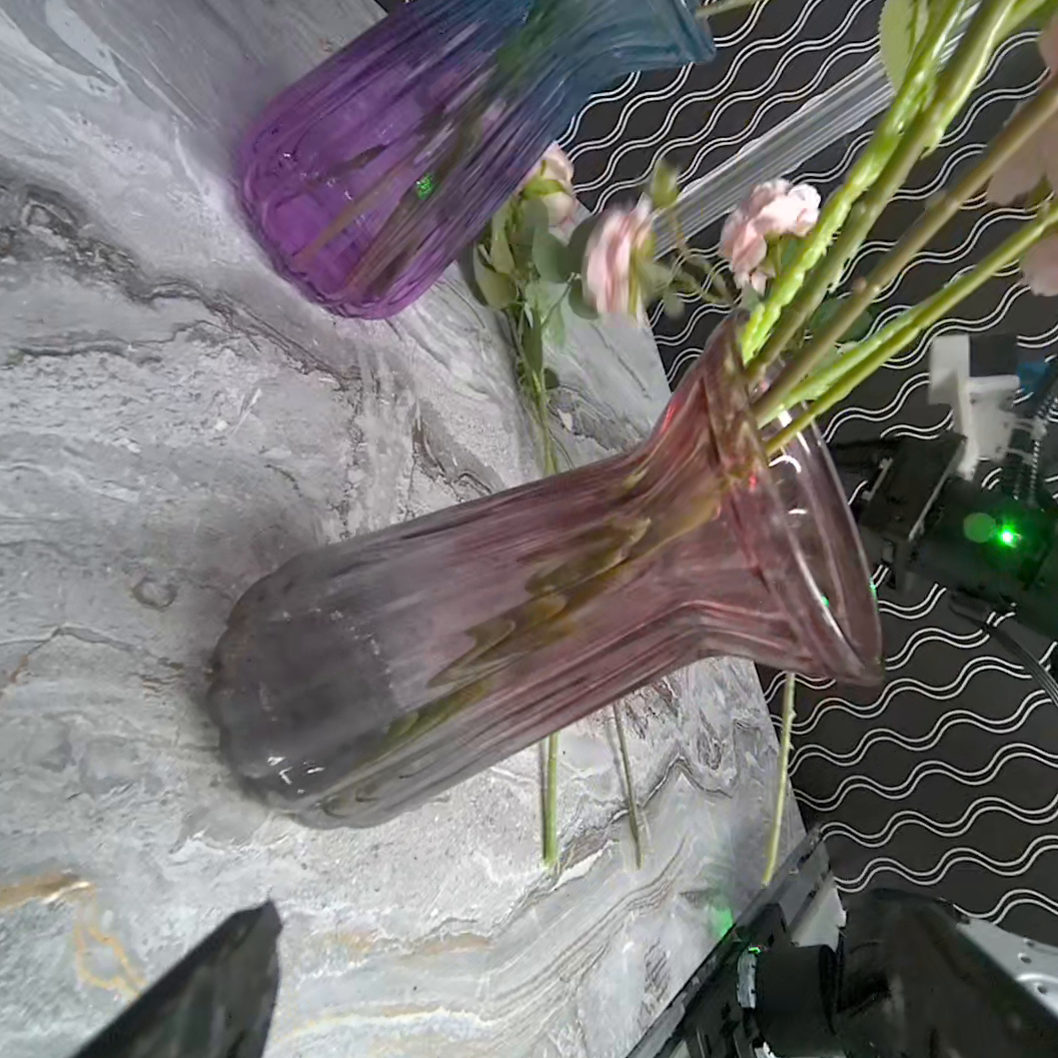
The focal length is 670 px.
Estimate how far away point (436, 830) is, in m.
0.304
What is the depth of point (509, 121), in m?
0.306
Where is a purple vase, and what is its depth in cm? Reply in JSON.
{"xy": [434, 640], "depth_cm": 20.0}
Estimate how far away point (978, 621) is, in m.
0.366
